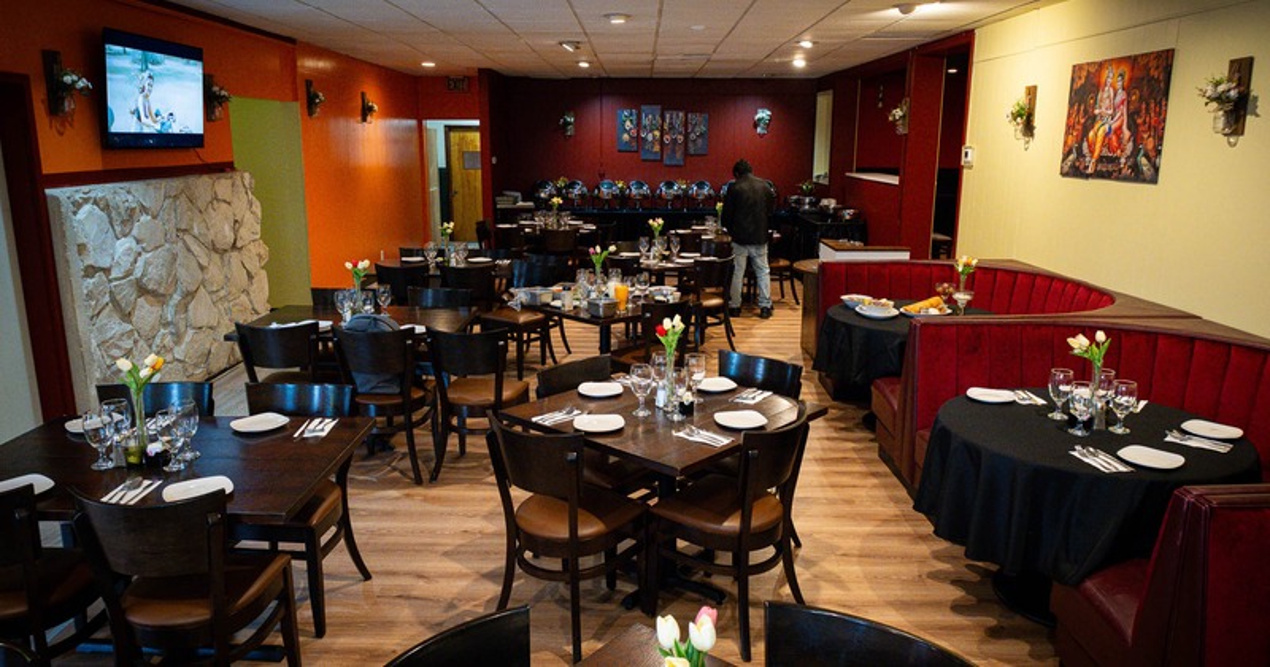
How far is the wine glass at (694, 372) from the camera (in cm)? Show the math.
Edges: (695, 352), (695, 396)
Real span ≈ 19.1 cm
Span in the image = 396 − 352 = 44 px
Focal length ≈ 840 px
Distance from the camera = focal length × real span / span in the image = 840 × 19.1 / 44 = 364.6 cm
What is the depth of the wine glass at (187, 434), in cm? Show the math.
Edges: (184, 398), (190, 462)
Real span ≈ 23.5 cm
Span in the image = √((190 − 184)² + (462 − 398)²) = 64 px
Distance from the camera = focal length × real span / span in the image = 840 × 23.5 / 64 = 308.4 cm
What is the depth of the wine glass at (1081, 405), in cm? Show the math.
Edges: (1082, 381), (1081, 436)
Real span ≈ 22.2 cm
Span in the image = √((1082 − 1081)² + (436 − 381)²) = 55 px
Distance from the camera = focal length × real span / span in the image = 840 × 22.2 / 55 = 339.1 cm
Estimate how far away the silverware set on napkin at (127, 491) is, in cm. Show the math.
Edges: (100, 501), (162, 480)
Real span ≈ 21.6 cm
Span in the image = √((162 − 100)² + (501 − 480)²) = 65 px
Distance from the camera = focal length × real span / span in the image = 840 × 21.6 / 65 = 279.1 cm
